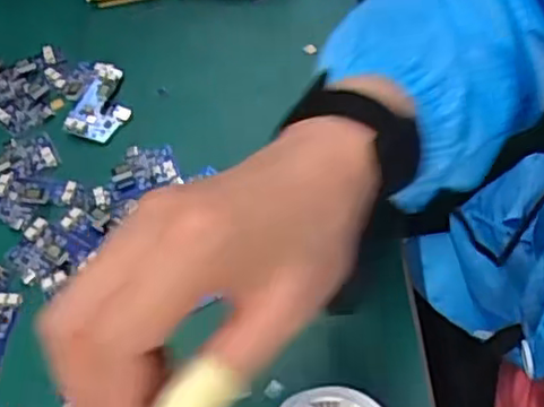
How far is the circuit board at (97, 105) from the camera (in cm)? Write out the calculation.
Edge pixels: (120, 69), (82, 139)
Actual size ≈ 5.5 cm
Apparent size = √((120 - 82)² + (139 - 69)²) = 80 px
Focal length ≈ 730 px
Distance from the camera = focal length · actual size / apparent size = 730 · 5.5 / 80 = 50.2 cm
